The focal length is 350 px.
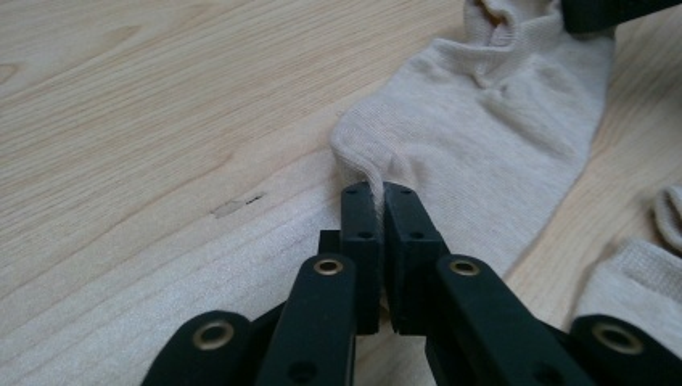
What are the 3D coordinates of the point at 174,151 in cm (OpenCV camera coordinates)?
(-6.2, -1.5, 12.9)

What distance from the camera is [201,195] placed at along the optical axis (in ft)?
0.395

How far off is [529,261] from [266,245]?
0.083 meters

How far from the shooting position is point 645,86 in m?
0.170

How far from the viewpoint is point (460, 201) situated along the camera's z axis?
0.350 ft

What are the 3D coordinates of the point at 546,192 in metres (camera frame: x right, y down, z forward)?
(0.067, 0.000, 0.113)

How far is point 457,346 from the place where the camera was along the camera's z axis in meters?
0.065

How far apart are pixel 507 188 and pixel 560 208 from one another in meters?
0.025

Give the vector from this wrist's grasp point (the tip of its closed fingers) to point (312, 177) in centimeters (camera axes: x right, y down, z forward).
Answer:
(-2.0, -1.3, 1.3)

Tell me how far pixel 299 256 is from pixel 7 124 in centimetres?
12.3

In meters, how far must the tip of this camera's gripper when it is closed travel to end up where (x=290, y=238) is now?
0.027

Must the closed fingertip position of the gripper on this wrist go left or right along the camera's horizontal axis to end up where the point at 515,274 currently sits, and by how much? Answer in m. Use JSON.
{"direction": "right", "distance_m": 0.042}

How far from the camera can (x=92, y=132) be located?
0.131m

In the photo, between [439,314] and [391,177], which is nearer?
[439,314]

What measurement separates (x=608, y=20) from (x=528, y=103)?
59 mm

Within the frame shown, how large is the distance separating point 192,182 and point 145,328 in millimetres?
49

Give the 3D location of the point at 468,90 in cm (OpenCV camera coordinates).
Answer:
(5.5, -4.4, 15.0)

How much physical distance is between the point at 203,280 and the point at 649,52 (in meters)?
0.243

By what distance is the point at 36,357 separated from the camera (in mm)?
91

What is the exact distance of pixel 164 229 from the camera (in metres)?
0.113

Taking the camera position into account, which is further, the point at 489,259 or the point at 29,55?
the point at 29,55

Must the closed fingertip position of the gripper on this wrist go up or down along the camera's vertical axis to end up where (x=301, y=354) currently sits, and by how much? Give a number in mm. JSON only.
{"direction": "down", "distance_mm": 17}

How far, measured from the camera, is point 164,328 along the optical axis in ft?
0.319

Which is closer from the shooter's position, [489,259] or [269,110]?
[489,259]

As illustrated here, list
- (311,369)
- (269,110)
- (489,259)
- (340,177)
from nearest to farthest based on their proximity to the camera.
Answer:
1. (311,369)
2. (489,259)
3. (340,177)
4. (269,110)

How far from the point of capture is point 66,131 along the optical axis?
131mm

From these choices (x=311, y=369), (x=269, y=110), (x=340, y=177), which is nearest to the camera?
(x=311, y=369)
